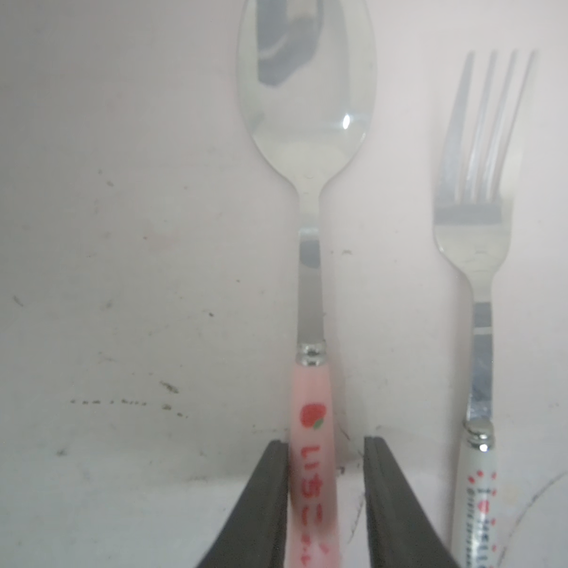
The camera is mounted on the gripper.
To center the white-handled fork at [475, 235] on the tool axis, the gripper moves 43mm right and 56mm up.
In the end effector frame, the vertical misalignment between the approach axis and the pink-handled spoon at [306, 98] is 89mm up.
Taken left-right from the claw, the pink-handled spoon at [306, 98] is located 6mm left.
